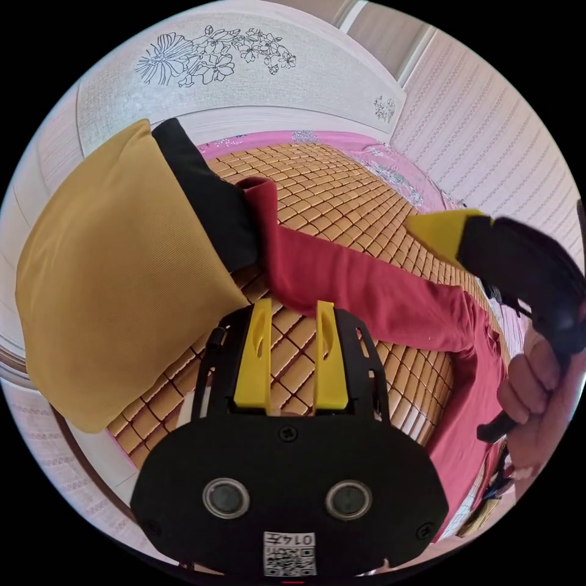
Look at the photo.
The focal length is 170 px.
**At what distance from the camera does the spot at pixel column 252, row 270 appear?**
22.5 cm

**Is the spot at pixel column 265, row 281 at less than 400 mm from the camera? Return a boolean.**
True

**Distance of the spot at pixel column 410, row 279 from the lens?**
30.1 cm

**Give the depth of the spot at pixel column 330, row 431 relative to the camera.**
4.6 cm

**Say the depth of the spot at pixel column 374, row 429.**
4.5 cm

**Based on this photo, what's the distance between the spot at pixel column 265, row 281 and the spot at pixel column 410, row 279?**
28.3 cm

